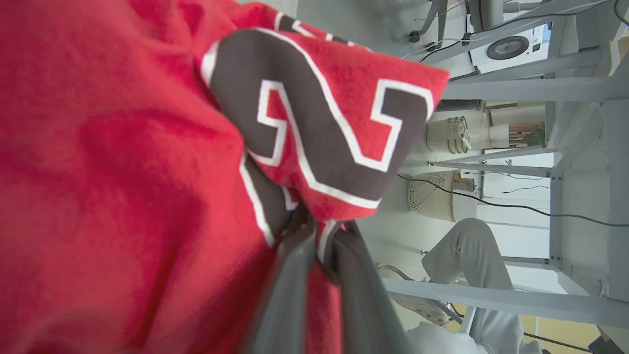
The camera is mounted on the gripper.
Say the depth of pixel [375, 30]. In centimeters, please. Leave out the unit.
Answer: 121.8
Please determine how far apart pixel [375, 30] and pixel [352, 15] are. In centimeters, please. Leave out the unit.
Answer: 20.2
Along the viewing direction, how far away is pixel [393, 41]? In centimeters, please. Leave out the unit.
Answer: 136.8
Is it the case that pixel [352, 15] is closer to the camera than pixel [480, 234]? True or false?
Answer: False.
